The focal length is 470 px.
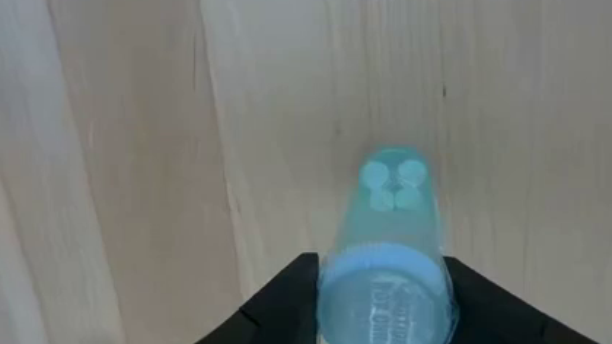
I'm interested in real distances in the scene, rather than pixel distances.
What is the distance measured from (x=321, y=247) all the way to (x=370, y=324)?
69mm

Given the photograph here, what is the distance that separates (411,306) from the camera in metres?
0.082

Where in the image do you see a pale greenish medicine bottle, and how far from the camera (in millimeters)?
(383,260), 83 millimeters

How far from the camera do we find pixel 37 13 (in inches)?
5.86

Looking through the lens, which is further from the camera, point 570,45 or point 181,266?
point 181,266

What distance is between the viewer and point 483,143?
0.135m

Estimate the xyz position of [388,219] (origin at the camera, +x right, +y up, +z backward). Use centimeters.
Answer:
(1.9, -1.1, -10.9)

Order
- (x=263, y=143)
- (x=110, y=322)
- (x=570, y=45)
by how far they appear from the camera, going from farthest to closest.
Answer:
(x=110, y=322) > (x=263, y=143) > (x=570, y=45)

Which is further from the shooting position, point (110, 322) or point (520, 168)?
point (110, 322)

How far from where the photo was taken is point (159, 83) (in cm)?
14.8

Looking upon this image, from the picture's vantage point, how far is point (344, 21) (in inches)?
5.25

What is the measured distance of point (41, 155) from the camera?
0.162 metres

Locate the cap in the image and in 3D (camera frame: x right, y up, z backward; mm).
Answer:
(379, 322), at (13, -27, -84)

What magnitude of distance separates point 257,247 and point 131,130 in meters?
0.054

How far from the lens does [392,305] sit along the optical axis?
0.272 ft

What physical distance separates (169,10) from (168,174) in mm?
49

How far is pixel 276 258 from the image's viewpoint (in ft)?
0.514

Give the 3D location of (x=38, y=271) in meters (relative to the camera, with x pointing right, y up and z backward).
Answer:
(-0.096, -0.036, -0.175)

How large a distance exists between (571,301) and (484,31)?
8.8 centimetres
